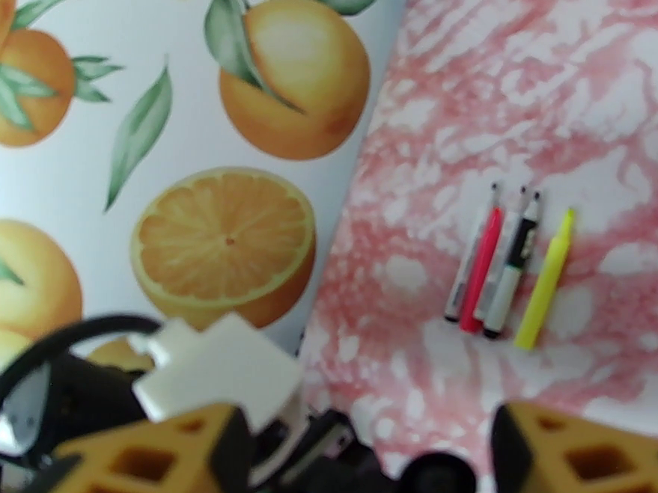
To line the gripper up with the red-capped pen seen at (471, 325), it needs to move 86 mm right.
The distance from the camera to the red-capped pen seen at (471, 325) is 423 mm.
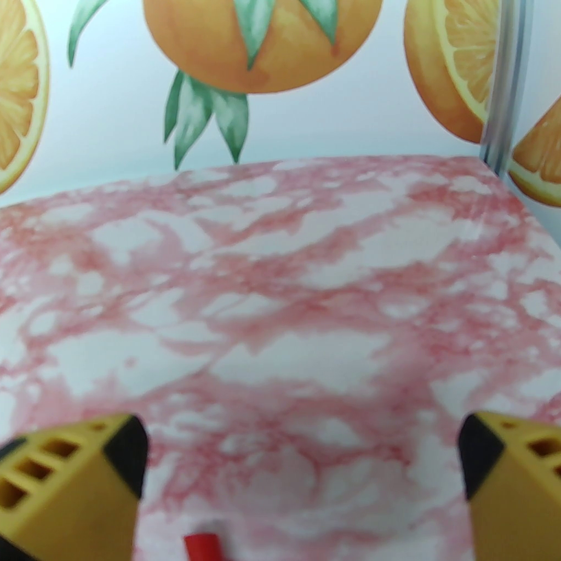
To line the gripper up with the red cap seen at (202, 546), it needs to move 49 mm left.
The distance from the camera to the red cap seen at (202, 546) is 124 mm.
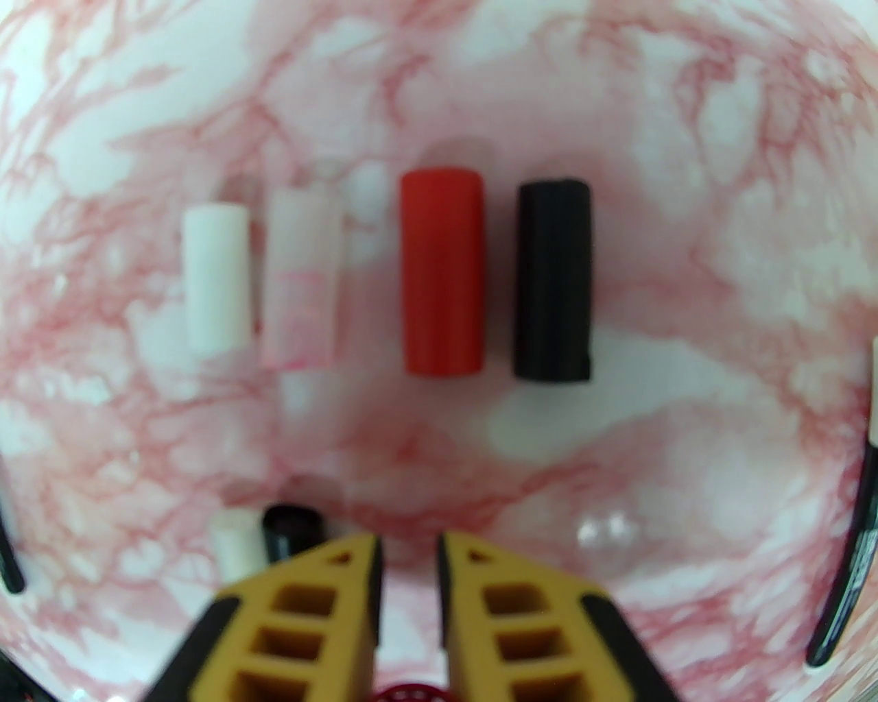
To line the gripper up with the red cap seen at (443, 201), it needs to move 3 mm right.
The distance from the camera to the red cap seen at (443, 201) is 80 mm.
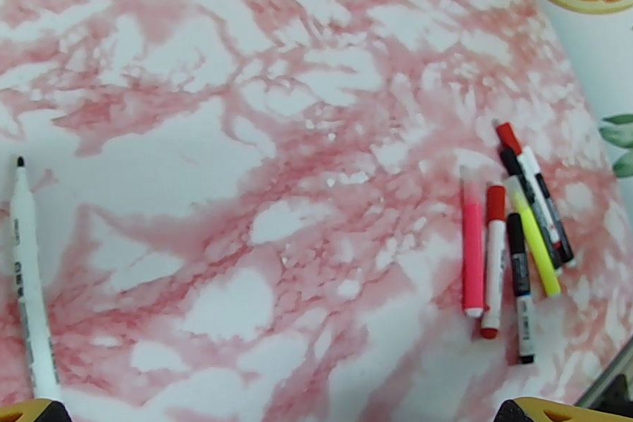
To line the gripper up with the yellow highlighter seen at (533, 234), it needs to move 269 mm right.
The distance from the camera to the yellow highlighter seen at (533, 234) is 430 mm.
